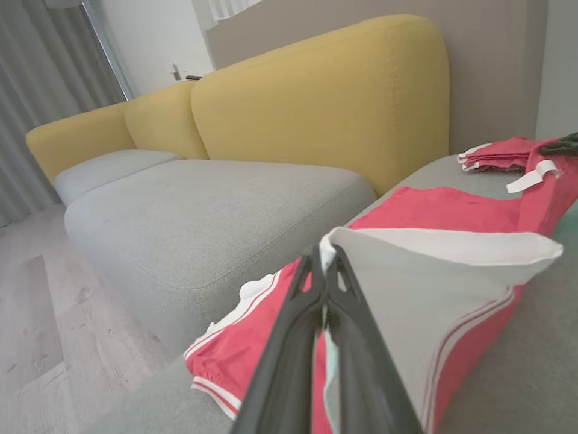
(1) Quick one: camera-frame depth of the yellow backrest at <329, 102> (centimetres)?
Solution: 80.1 centimeters
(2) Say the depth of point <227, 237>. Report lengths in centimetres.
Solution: 56.5 centimeters
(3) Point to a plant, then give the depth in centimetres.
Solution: plant not found
